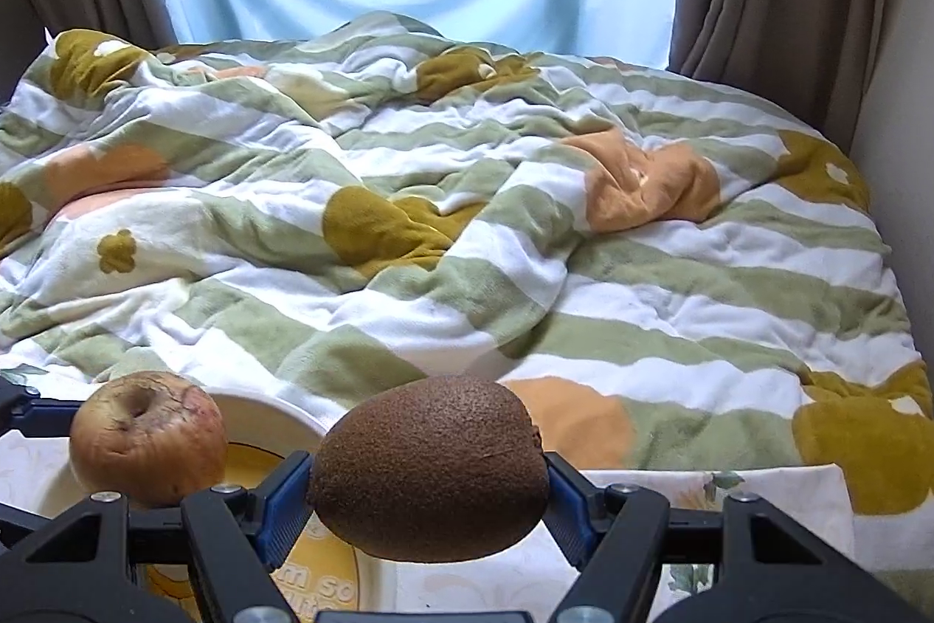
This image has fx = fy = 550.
gripper opening for the brown kiwi ... 5.3cm
the apple at column 149, row 438–the brown kiwi at column 432, row 472 distance ... 11.1cm
measured depth of the striped quilt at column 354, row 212 ... 61.4cm
range to the brown kiwi ... 11.2cm
